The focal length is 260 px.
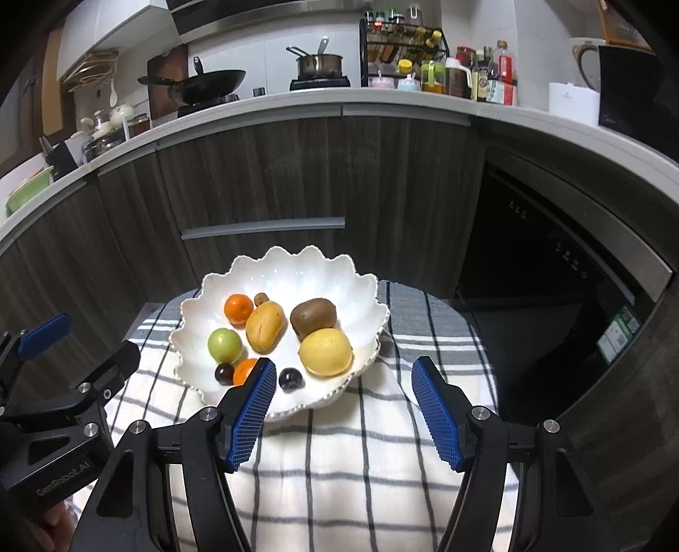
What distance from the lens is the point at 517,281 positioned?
1.682 feet

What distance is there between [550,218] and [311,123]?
0.60 meters

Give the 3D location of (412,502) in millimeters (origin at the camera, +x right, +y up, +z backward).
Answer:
(69, -210, -192)

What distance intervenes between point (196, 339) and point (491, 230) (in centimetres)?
71.0

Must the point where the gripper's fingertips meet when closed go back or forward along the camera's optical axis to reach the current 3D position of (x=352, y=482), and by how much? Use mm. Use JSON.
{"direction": "forward", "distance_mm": 86}

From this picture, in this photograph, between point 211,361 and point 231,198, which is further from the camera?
point 231,198

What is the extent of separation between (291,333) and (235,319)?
0.09 m

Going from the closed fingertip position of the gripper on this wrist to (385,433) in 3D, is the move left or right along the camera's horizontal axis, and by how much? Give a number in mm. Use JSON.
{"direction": "right", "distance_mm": 45}

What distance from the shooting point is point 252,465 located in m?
0.23

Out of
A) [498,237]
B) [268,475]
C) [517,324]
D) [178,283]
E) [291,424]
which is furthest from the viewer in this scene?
[178,283]

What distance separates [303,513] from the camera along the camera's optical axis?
18.8cm

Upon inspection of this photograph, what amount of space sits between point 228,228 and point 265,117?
37.8cm

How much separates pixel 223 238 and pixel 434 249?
0.71m

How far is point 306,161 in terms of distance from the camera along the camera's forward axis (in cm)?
65.5

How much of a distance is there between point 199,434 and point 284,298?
35.6 centimetres

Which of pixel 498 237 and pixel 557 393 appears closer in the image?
pixel 557 393

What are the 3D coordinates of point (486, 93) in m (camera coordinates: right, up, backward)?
(0.446, 0.622, -0.550)

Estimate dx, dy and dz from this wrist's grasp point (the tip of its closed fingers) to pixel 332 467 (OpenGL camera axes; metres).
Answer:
(-0.013, -0.146, -0.100)

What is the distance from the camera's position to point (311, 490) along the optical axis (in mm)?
209

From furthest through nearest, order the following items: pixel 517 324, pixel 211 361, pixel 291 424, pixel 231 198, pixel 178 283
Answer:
pixel 178 283 → pixel 231 198 → pixel 517 324 → pixel 211 361 → pixel 291 424

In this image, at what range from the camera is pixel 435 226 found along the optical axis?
776 millimetres

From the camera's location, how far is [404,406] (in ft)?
0.91

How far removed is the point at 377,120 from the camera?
1.880ft

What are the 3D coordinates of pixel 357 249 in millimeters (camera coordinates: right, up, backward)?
(45, 139, -841)

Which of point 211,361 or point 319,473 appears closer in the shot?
point 319,473

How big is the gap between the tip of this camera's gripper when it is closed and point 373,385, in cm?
19.2

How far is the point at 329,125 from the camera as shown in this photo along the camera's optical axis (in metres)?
0.59
